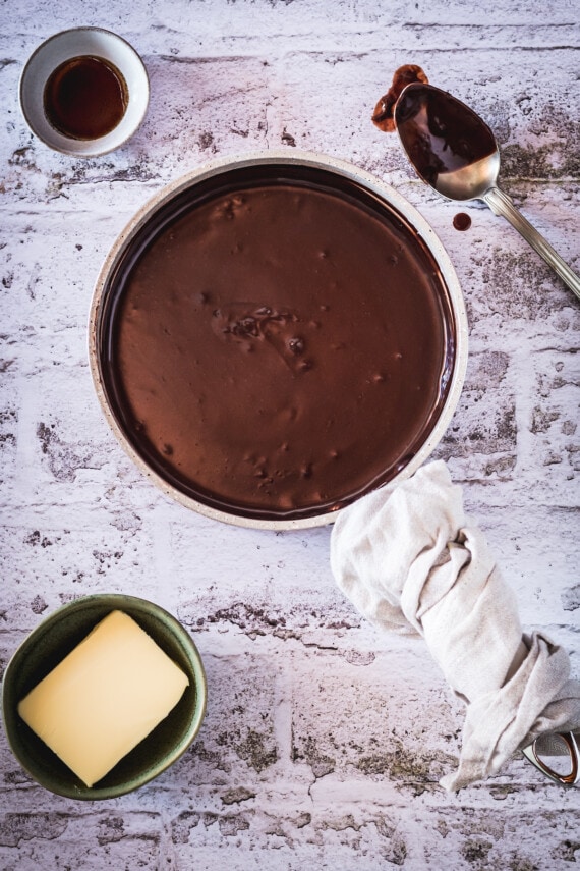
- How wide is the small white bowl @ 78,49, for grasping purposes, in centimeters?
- 7.0 cm
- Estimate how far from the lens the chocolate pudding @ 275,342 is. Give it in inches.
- 24.3 in
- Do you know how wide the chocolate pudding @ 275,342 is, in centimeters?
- 18.7 cm
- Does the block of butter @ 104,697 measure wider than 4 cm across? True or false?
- true
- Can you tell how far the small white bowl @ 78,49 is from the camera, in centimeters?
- 64.2 cm
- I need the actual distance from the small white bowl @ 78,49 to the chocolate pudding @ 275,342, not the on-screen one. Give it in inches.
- 7.8 in
